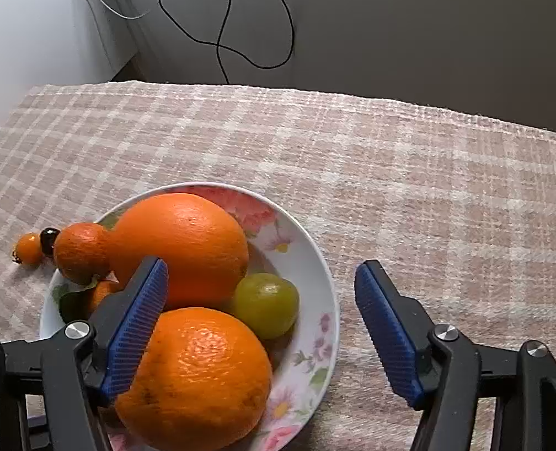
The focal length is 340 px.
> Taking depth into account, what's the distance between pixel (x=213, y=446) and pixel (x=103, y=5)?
0.741 m
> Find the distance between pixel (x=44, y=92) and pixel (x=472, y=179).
0.548 m
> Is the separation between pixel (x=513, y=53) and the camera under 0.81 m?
yes
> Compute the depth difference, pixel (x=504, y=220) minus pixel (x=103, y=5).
-0.318 m
